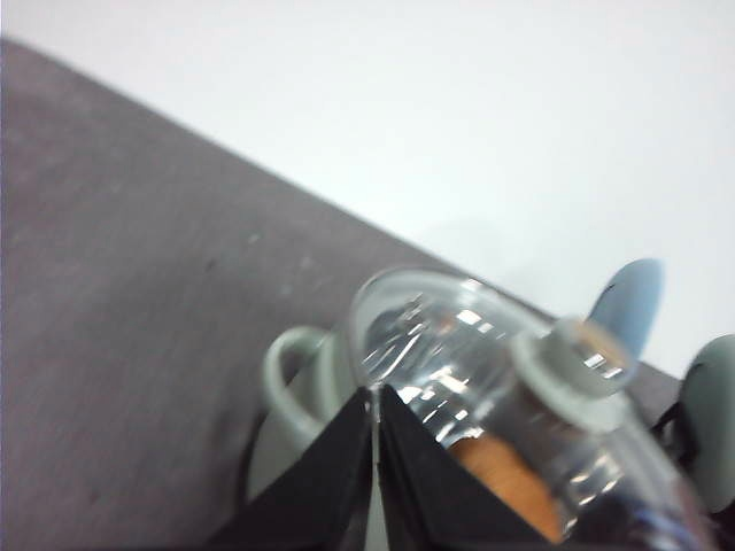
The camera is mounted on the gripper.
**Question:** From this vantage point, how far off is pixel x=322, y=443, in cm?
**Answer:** 9.6 cm

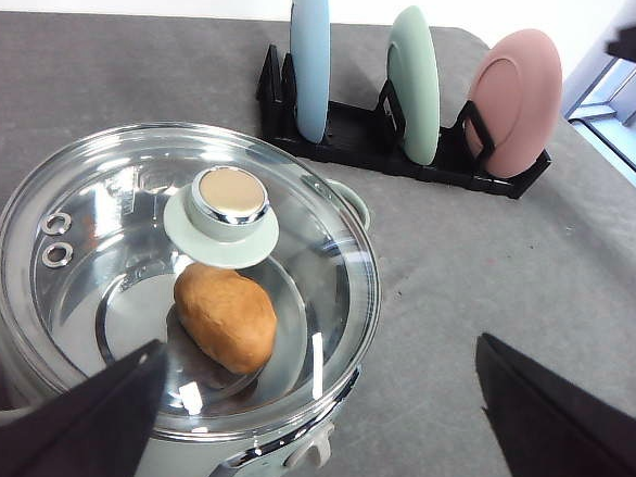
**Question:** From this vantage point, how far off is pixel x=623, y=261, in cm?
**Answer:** 74.3 cm

